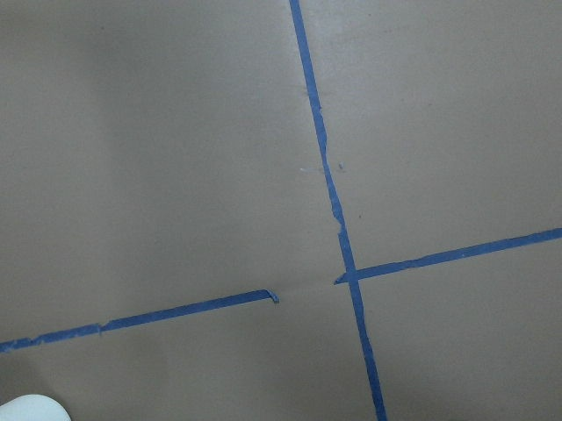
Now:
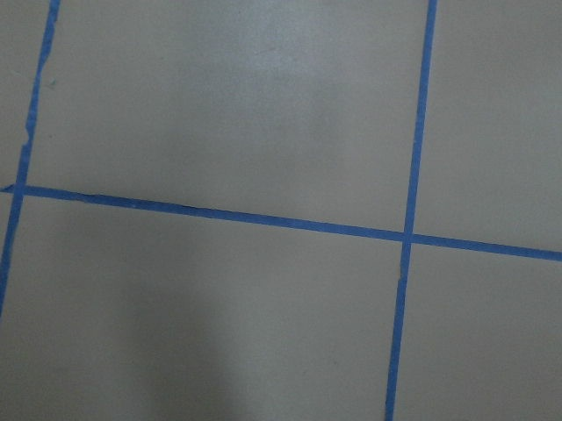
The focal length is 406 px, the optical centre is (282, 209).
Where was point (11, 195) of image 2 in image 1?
[347, 284]
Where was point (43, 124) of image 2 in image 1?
[348, 207]
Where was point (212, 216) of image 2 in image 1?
[542, 238]
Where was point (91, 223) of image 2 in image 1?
[430, 285]
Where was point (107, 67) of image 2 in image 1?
[384, 133]
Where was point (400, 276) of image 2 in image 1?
out of view
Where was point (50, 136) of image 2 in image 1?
[359, 216]
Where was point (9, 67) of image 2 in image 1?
[297, 167]
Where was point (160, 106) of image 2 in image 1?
[447, 150]
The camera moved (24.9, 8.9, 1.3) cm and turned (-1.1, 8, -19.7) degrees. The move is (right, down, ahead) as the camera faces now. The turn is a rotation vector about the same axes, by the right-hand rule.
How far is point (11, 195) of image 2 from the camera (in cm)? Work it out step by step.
In image 1: (347, 284)
Lens distortion: small
Corrected for the turn = (347, 284) rotated by (1.1, -8, 19.7) degrees = (263, 283)
Parallax in x = 263 − 11 = 252 px
Pixels from centre = 263 − 282 = -19 px
Depth = (focal length × move right − pixels from centre × move ahead) / parallax = (406 × 24.9 − (-19) × 1.3) / 252 = (10109.4 − (-24.7)) / 252 = 10134.1 / 252 = 40.2 cm
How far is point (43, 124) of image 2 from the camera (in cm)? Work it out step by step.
In image 1: (348, 207)
Lens distortion: small
Corrected for the turn = (348, 207) rotated by (1.1, -8, 19.7) degrees = (290, 212)
Parallax in x = 290 − 43 = 247 px
Pixels from centre = 290 − 282 = 8 px
Depth = (focal length × move right − pixels from centre × move ahead) / parallax = (406 × 24.9 − 8 × 1.3) / 247 = (10109.4 − 10.4) / 247 = 10099 / 247 = 40.9 cm
